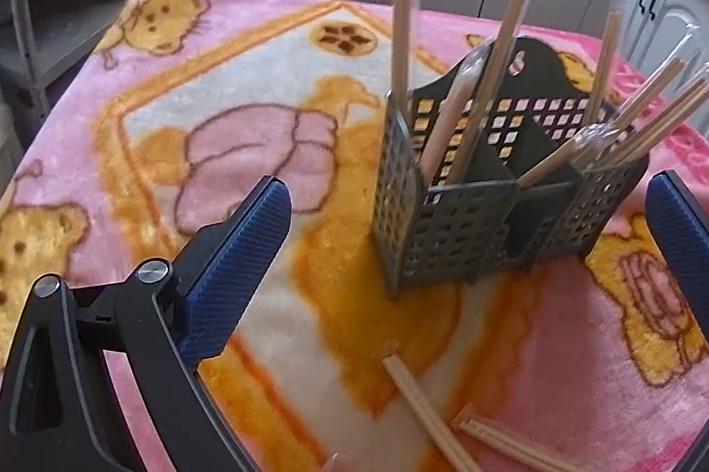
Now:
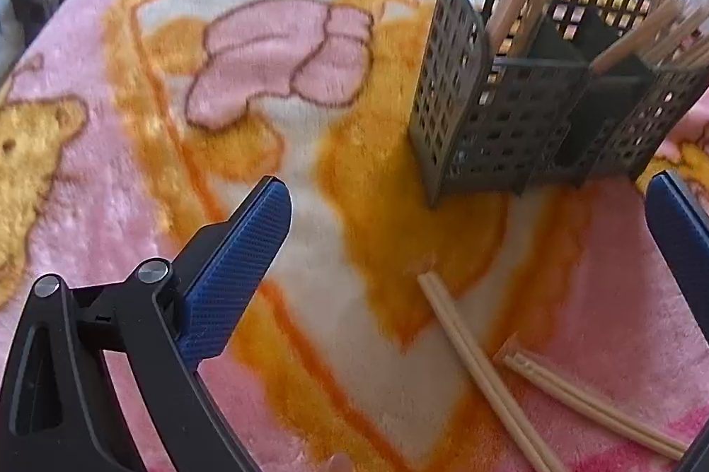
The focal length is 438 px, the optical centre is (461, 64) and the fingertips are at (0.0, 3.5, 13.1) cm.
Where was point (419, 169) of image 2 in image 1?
[381, 267]
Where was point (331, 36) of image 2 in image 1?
[299, 143]
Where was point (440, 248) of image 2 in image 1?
[402, 335]
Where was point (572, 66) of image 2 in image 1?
[502, 184]
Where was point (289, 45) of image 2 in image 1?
[262, 154]
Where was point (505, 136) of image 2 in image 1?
[450, 240]
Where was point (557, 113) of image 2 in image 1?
[495, 219]
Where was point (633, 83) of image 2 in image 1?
[564, 186]
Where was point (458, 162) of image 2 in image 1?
[411, 263]
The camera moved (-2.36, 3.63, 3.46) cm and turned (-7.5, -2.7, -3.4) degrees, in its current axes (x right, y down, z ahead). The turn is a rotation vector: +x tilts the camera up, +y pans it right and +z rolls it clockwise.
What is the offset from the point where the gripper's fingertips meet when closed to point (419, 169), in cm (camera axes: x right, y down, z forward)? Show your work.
Same point in image 1: (381, 267)
Lens distortion: too large to triangulate
Depth by eye ≈ 26.4 cm
Right of the camera ≈ -2.6 cm
Down from the camera ≈ 6.6 cm
From the fingertips = (right, down, depth) − fingertips = (-2.6, 6.6, 26.4) − (0.0, 3.5, 13.1) = (-2.6, 3.1, 13.3) cm
Between the fingers? no
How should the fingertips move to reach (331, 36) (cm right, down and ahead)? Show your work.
Same point in image 1: (299, 143)
Lens distortion: too large to triangulate
Depth by eye ≈ 34.3 cm
Right of the camera ≈ -10.5 cm
Down from the camera ≈ -2.2 cm
From the fingertips = (right, down, depth) − fingertips = (-10.5, -2.2, 34.3) − (0.0, 3.5, 13.1) = (-10.5, -5.7, 21.2) cm
Between the fingers? no
